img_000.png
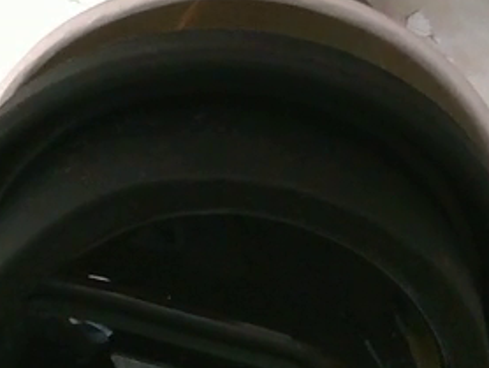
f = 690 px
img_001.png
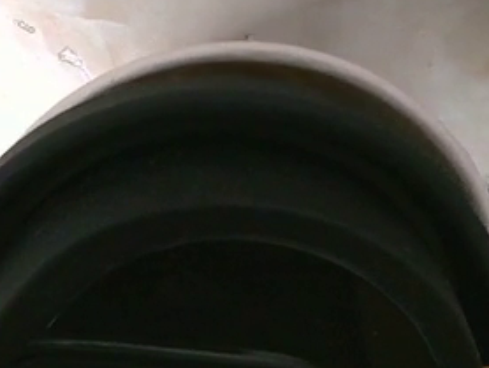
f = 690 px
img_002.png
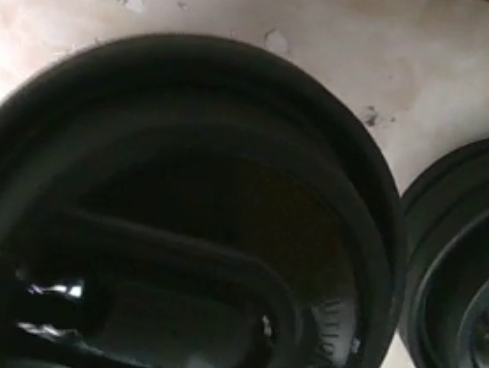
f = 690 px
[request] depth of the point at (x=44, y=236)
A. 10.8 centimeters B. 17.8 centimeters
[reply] A. 10.8 centimeters
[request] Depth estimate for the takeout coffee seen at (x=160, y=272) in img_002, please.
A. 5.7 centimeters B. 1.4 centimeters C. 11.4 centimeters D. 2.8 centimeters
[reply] C. 11.4 centimeters
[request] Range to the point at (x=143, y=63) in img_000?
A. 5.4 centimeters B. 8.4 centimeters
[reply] B. 8.4 centimeters
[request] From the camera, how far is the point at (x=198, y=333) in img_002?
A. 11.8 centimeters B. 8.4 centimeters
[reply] A. 11.8 centimeters
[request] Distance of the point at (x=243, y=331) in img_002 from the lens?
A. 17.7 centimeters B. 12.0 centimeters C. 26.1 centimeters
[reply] B. 12.0 centimeters
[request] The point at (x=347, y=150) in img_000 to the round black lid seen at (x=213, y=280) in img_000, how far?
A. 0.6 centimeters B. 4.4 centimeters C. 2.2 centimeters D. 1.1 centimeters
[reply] C. 2.2 centimeters
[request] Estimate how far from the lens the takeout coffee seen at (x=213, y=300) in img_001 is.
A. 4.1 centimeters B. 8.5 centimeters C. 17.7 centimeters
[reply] B. 8.5 centimeters
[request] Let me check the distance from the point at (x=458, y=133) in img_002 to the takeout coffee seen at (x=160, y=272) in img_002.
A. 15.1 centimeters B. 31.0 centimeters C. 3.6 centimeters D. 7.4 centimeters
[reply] A. 15.1 centimeters
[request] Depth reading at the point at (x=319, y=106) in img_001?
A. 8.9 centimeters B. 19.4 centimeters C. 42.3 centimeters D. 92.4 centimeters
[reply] A. 8.9 centimeters
